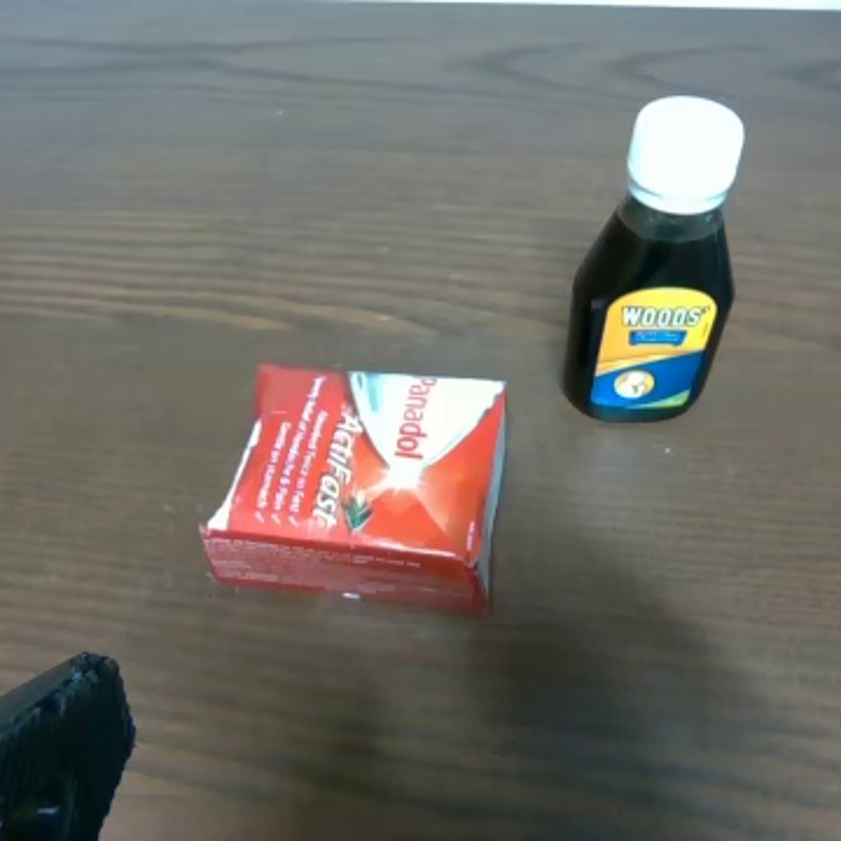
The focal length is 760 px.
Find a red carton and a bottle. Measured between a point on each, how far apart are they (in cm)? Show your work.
Red carton: pixel (356, 512), depth ≈ 21.9 cm
Bottle: pixel (652, 290), depth ≈ 23.4 cm
Difference across the image ≈ 11.1 cm
Depth difference = 23.4 - 21.9 = 1.5 cm
Total distance = sqrt(difference across the image^2 + depth difference^2) = sqrt(11.1^2 + 1.5^2) = 11.2 cm
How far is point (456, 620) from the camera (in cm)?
23.3
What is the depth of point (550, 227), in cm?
36.3
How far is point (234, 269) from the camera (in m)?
0.345
